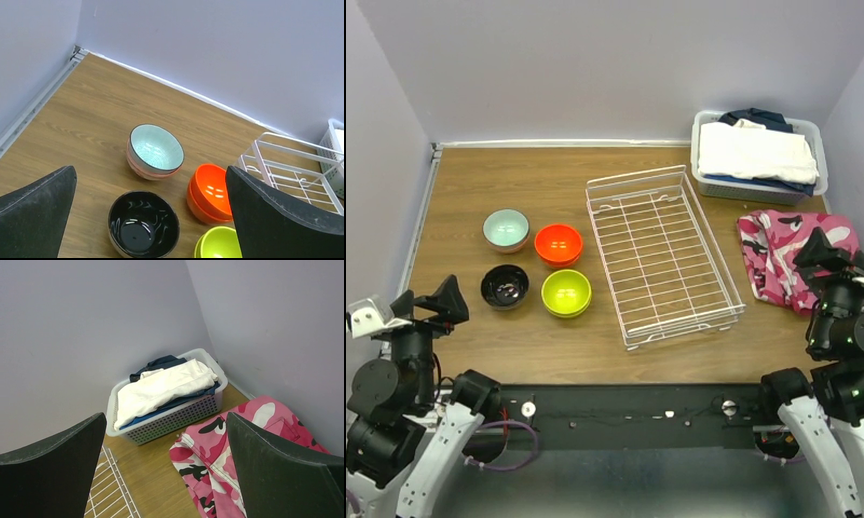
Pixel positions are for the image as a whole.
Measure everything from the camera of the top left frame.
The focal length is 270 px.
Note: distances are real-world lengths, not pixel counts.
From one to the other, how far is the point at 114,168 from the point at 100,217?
0.107 meters

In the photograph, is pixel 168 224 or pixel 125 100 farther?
pixel 125 100

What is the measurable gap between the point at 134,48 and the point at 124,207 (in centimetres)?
51.2

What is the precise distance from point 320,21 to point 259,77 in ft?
0.654

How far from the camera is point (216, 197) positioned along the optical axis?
0.502 metres

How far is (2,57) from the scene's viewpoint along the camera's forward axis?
42.7 centimetres

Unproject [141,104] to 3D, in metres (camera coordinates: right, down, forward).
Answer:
(-0.081, -0.062, 0.694)

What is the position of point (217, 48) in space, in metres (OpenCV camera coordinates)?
(0.126, -0.224, 0.757)

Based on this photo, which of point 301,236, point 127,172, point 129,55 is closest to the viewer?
point 301,236

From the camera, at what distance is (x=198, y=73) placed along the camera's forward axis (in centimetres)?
81.1

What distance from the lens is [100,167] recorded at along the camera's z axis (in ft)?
1.661

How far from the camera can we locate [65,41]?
70.5 cm

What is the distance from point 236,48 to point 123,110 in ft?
1.174

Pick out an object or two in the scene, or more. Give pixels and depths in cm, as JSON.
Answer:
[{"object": "dark-inside bowl", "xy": [143, 226], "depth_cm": 43.8}]

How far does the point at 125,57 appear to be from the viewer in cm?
80.3

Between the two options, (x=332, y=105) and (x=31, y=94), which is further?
(x=332, y=105)

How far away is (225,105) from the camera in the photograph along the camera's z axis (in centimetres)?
86.7

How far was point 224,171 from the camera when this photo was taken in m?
0.533
